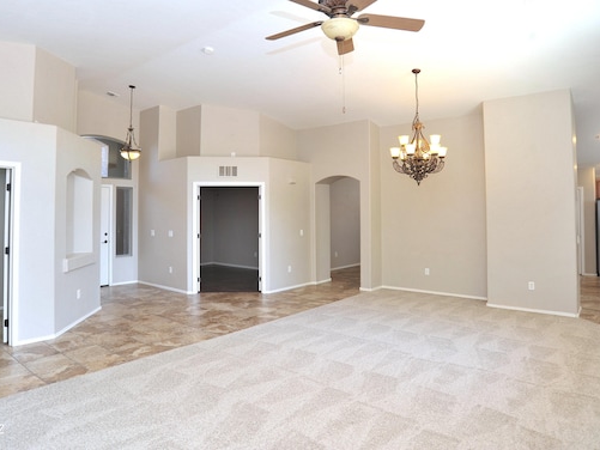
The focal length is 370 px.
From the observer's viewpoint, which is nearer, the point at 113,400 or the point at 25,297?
the point at 113,400

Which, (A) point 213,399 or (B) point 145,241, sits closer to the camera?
(A) point 213,399

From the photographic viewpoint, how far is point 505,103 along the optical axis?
5.80m

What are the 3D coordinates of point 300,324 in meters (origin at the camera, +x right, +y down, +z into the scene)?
(0.00, 1.33, 4.98)

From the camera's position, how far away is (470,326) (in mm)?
4905

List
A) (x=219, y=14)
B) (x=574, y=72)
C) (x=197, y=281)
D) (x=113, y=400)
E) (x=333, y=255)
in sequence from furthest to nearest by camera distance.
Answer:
(x=333, y=255) > (x=197, y=281) > (x=574, y=72) > (x=219, y=14) > (x=113, y=400)

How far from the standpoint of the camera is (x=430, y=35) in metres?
4.27

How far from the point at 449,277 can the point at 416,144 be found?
2879 mm

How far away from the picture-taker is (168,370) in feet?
11.4

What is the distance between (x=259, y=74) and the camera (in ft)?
18.4

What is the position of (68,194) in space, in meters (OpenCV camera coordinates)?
(-3.21, -0.42, 5.16)

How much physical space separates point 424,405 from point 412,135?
5566mm

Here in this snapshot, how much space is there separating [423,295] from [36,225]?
604 cm

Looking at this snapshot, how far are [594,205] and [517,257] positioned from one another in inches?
207

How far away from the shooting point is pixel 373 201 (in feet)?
23.9

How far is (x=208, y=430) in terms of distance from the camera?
247 centimetres

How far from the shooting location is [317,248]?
8099 millimetres

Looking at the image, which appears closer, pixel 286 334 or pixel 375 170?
pixel 286 334

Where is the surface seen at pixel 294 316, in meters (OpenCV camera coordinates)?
(-0.09, 1.33, 5.43)

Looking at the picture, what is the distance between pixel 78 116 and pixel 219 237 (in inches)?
205

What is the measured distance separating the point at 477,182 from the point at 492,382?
4177 mm

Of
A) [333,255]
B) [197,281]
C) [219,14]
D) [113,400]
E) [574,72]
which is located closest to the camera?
[113,400]

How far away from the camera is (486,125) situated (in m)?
5.96
